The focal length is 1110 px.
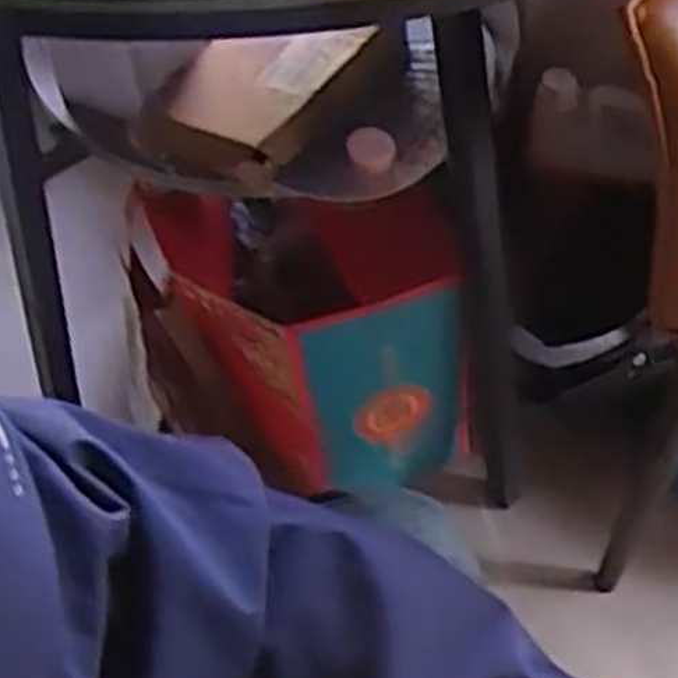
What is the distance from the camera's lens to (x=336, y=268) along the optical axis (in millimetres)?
1045

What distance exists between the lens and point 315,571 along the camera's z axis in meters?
0.419

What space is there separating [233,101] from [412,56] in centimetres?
16.6

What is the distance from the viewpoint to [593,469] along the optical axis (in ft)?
3.390

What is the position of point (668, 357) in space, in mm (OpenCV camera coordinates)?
(308, 18, 1012)

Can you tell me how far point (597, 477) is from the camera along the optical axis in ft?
3.390

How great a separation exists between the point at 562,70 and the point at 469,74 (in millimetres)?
441

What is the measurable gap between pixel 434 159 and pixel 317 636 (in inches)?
18.39

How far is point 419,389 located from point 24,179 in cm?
36.2

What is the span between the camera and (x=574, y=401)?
1037 mm

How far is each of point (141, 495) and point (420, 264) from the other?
0.652 metres

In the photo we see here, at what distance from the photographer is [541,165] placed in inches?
49.23

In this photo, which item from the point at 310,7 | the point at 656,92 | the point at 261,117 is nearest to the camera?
the point at 310,7

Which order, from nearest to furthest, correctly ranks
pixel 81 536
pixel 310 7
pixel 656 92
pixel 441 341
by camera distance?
pixel 81 536 < pixel 310 7 < pixel 656 92 < pixel 441 341

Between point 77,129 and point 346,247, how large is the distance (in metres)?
0.266

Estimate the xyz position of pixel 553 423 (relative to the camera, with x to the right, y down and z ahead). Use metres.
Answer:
(0.204, 0.080, 1.044)

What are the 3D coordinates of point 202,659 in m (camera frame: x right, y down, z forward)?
(-0.047, 0.115, 0.410)

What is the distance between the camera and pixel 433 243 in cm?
100.7

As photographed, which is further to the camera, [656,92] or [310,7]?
[656,92]

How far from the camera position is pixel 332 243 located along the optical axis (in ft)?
3.375

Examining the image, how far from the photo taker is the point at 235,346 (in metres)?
0.949

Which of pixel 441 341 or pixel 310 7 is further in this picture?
pixel 441 341

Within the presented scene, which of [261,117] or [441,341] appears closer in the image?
[261,117]
